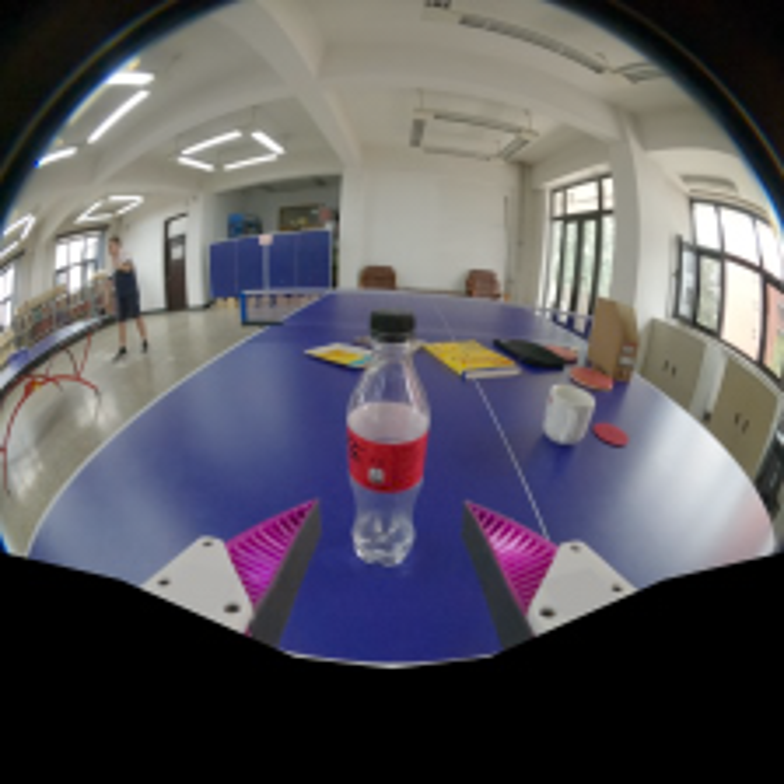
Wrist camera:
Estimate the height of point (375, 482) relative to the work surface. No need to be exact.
It's 124 mm up.
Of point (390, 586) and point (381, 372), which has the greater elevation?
Point (381, 372) is higher.
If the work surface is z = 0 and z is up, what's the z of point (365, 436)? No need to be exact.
It's 160 mm up.
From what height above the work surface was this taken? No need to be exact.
It's 273 mm up.
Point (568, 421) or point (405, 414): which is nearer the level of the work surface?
It's point (568, 421).
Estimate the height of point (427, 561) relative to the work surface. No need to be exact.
It's 0 mm up.
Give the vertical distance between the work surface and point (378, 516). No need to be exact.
It's 82 mm up.
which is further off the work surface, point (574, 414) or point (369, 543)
It's point (574, 414).
